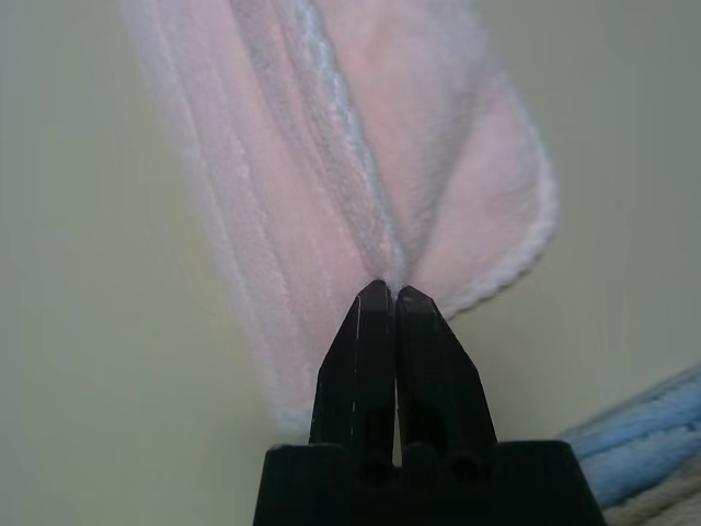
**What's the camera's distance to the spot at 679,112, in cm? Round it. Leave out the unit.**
22

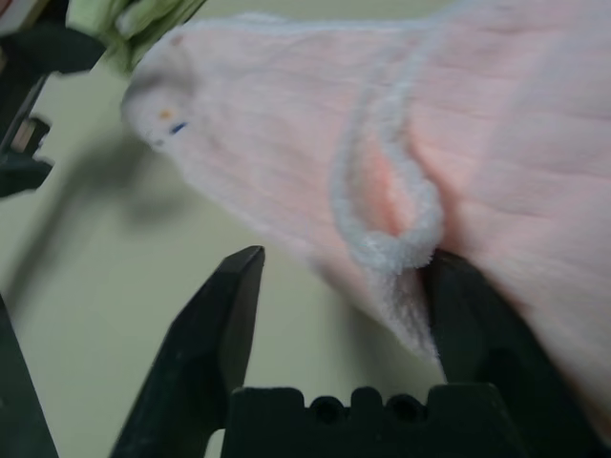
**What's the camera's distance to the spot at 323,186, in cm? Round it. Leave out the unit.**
16

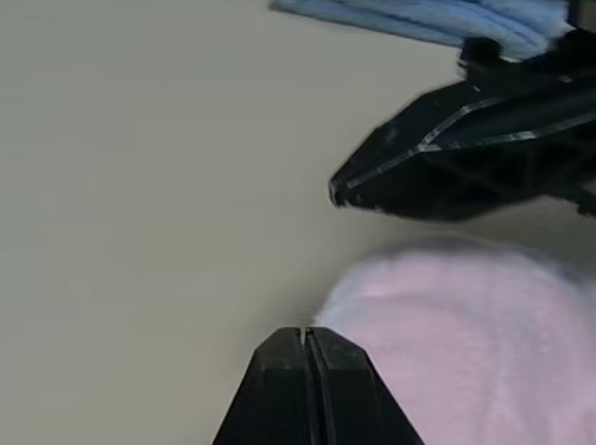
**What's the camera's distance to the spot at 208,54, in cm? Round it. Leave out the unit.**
40

